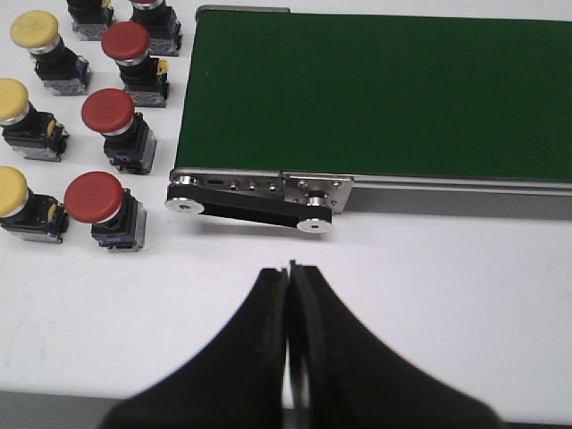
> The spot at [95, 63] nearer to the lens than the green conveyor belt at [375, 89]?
No
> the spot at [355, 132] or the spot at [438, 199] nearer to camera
The spot at [355, 132]
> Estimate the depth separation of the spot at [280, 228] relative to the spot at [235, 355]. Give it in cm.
29.4 centimetres
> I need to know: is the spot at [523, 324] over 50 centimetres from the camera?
No
